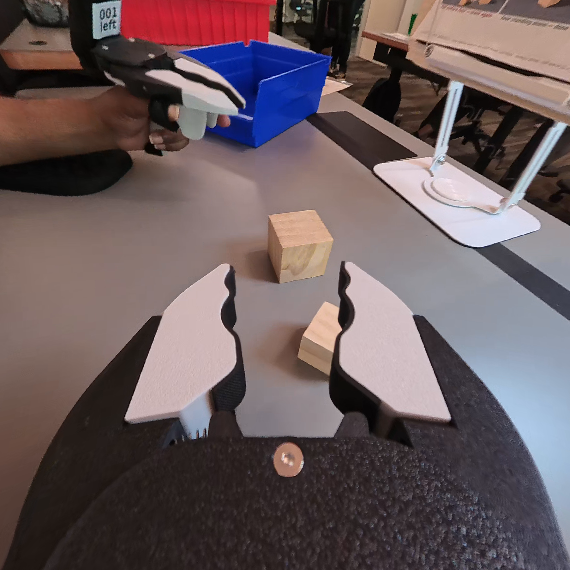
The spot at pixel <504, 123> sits one thousand four hundred ninety-five millimetres from the camera.
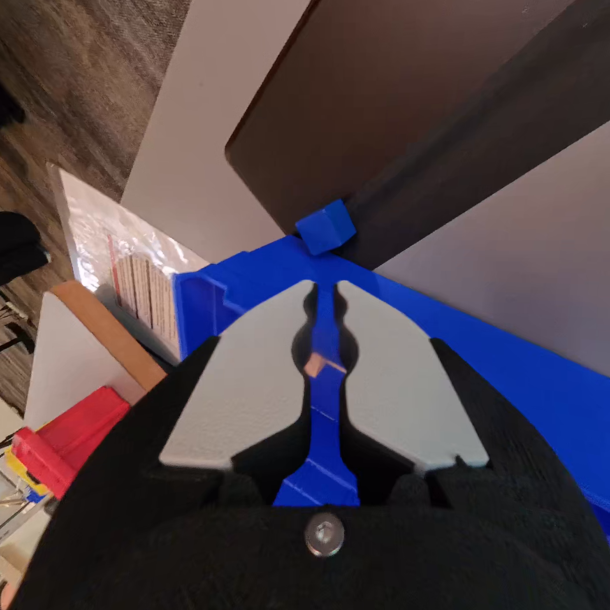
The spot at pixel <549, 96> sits one hundred forty-two millimetres from the camera.
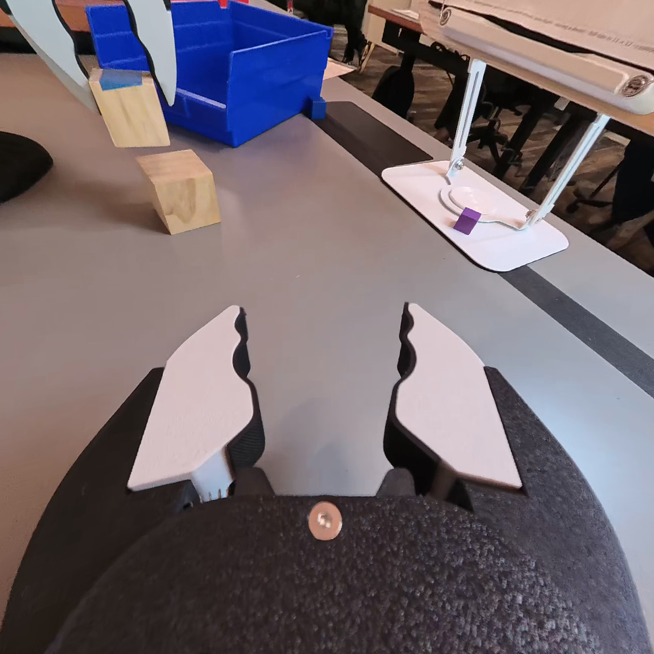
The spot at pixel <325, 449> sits one hundred seventy-nine millimetres from the camera.
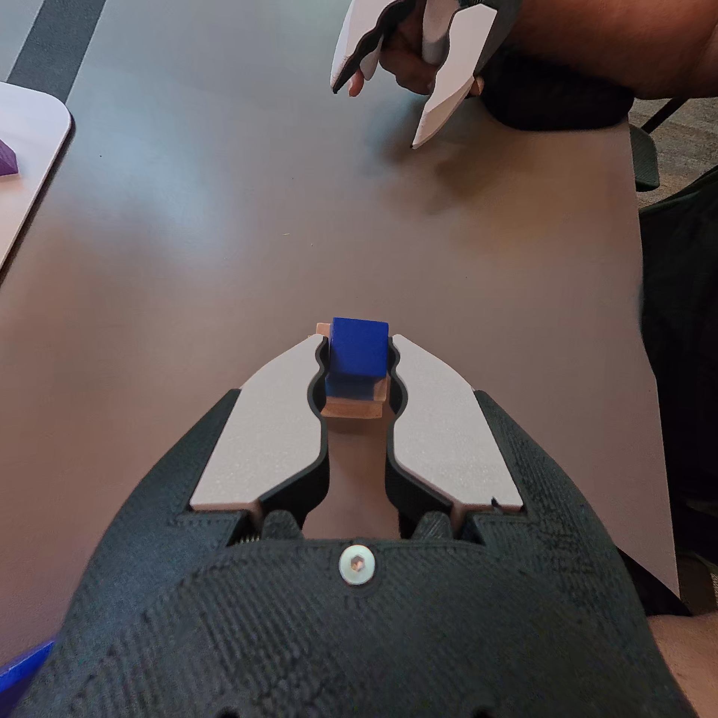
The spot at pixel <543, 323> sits two hundred eighty millimetres from the camera.
